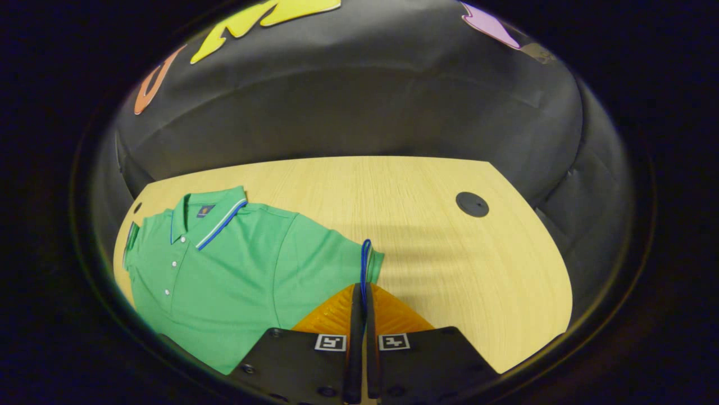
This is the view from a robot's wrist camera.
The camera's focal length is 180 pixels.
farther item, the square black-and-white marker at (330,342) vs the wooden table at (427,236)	The wooden table
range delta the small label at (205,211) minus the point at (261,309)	9.3 cm
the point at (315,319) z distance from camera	8.2 cm
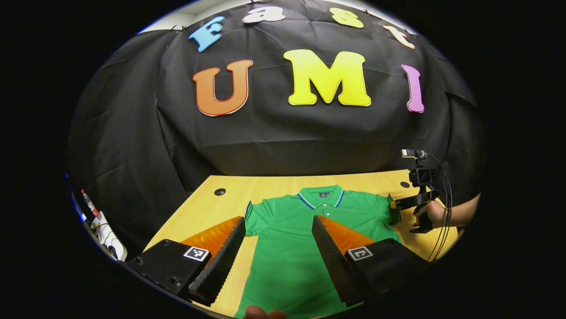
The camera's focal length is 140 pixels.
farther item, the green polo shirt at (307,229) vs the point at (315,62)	The point at (315,62)
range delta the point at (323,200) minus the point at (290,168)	-16.7 cm
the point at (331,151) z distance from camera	57.2 cm
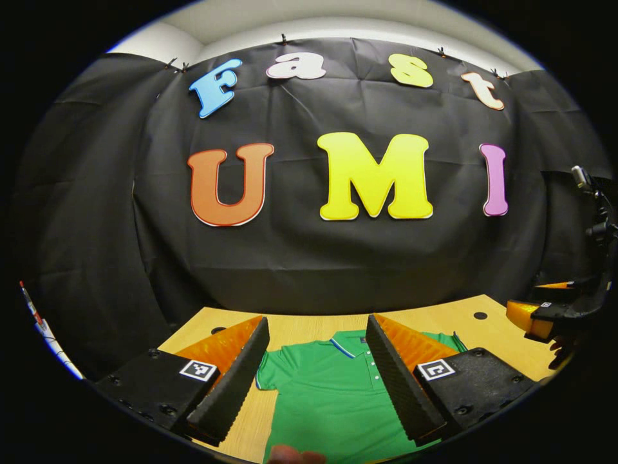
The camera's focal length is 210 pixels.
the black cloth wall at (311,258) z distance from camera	59.7 cm
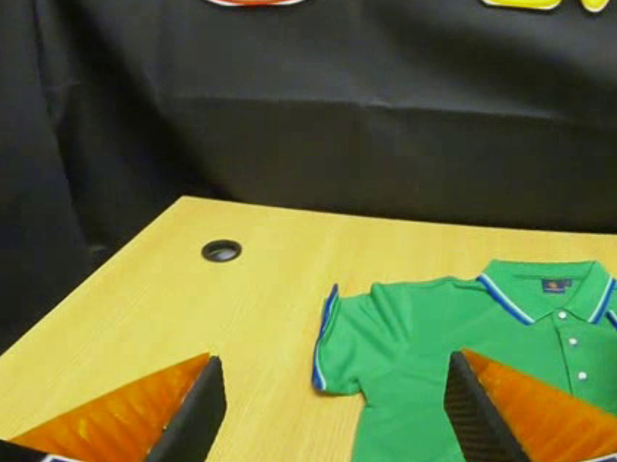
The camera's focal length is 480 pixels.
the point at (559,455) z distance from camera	8.5 cm
